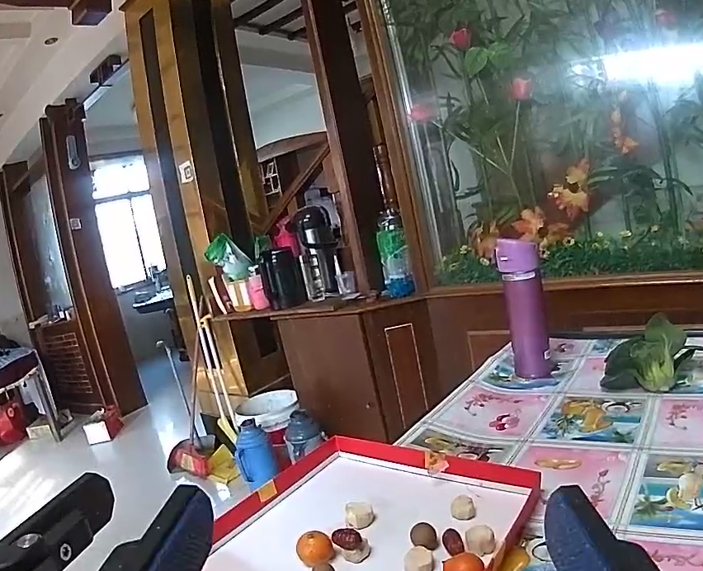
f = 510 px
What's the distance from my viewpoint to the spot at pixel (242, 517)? 0.47 m
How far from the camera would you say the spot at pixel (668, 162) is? 1.30 m
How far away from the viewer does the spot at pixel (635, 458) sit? 0.46 m
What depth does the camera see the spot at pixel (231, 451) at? 2.31 m
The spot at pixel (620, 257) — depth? 1.44 m
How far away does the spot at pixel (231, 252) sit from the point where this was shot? 2.17 m
